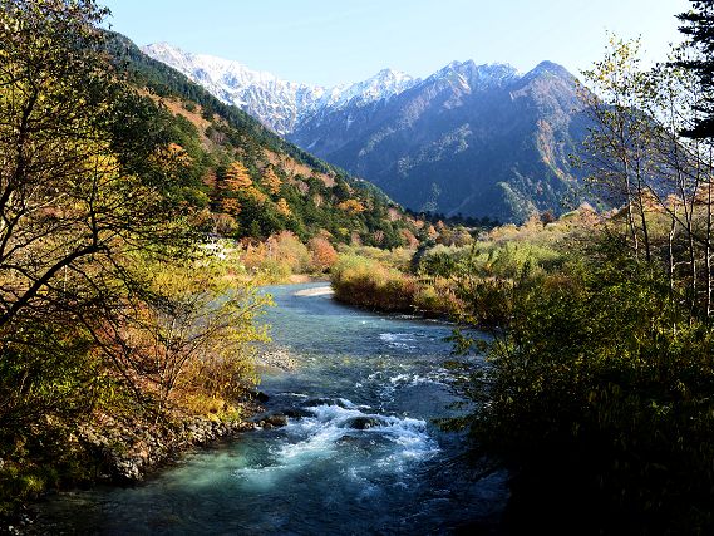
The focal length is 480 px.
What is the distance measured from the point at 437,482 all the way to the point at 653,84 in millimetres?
11733

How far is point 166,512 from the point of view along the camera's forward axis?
7515 millimetres

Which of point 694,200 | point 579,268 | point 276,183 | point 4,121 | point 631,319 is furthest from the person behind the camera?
point 276,183

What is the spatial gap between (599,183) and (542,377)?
888cm

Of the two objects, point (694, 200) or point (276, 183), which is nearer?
point (694, 200)

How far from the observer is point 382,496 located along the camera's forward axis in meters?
8.52

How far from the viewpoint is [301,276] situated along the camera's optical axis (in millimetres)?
55522

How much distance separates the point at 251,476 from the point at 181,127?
6355cm

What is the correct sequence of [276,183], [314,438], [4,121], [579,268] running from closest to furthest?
[4,121] → [579,268] → [314,438] → [276,183]

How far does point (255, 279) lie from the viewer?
10860 millimetres

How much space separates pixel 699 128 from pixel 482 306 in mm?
8836

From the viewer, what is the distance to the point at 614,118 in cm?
1347

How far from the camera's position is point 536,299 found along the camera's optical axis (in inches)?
330

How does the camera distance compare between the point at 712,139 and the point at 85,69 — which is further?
the point at 712,139

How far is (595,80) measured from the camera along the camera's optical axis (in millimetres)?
13713

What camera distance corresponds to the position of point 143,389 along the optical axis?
10165mm

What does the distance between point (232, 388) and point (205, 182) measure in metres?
55.4

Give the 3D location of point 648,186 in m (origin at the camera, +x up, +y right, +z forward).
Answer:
(2.34, 8.34, 13.96)

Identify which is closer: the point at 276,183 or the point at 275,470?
the point at 275,470

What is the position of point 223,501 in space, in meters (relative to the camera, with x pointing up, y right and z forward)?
(-3.95, -2.25, 8.10)

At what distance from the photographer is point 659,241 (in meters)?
20.6

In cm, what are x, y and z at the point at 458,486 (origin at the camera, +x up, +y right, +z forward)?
(-391, 181, 865)

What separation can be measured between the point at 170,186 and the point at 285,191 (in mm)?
71158
